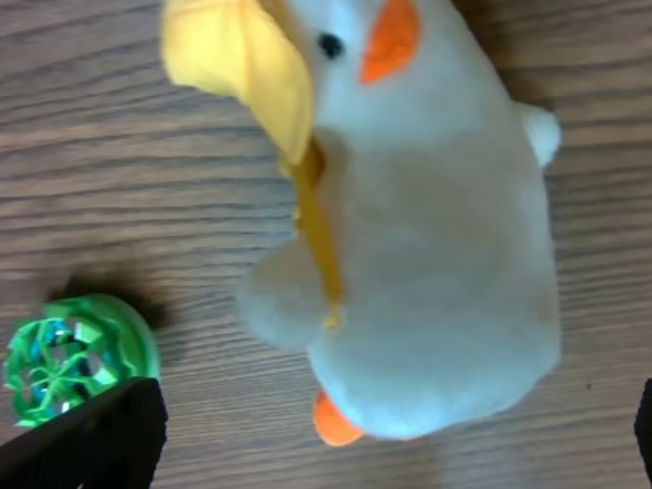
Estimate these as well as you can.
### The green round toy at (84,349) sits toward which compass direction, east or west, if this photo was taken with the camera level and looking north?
west

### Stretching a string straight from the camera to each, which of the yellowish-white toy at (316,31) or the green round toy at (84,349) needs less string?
the yellowish-white toy

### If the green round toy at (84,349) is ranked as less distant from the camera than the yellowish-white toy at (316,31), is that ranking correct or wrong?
wrong

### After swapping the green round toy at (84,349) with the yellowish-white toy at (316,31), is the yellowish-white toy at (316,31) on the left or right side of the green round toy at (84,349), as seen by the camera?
left

